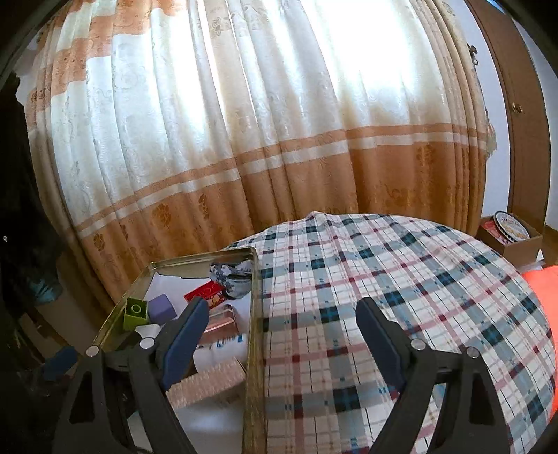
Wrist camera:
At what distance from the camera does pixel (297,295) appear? 10.9in
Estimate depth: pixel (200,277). 13.3in
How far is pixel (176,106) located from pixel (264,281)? 21.9in
